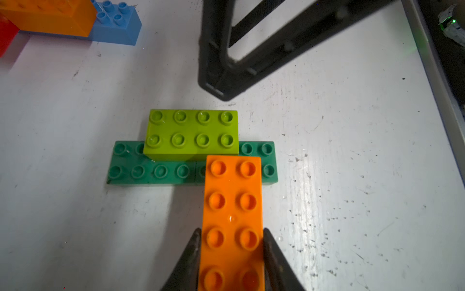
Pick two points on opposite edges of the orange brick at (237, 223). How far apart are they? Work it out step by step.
Real span ≈ 3.0 cm
Endpoints: (202, 223), (262, 223)
Span in the image = 262 − 202 = 60 px
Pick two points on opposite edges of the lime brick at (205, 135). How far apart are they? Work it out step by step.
Real span ≈ 6.2 cm
Endpoints: (146, 135), (238, 135)
Span in the image = 238 − 146 = 92 px
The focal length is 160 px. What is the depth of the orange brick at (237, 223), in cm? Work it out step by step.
Distance from the camera = focal length × real span / span in the image = 160 × 3.0 / 60 = 8.0 cm
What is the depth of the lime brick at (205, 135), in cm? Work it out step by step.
Distance from the camera = focal length × real span / span in the image = 160 × 6.2 / 92 = 10.8 cm
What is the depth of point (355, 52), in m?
0.200
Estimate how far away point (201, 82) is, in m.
0.065
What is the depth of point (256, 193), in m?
0.089
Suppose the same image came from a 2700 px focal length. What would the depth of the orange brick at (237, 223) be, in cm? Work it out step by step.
Distance from the camera = focal length × real span / span in the image = 2700 × 3.0 / 60 = 135.0 cm
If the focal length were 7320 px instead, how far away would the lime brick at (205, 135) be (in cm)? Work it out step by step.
Distance from the camera = focal length × real span / span in the image = 7320 × 6.2 / 92 = 493.3 cm
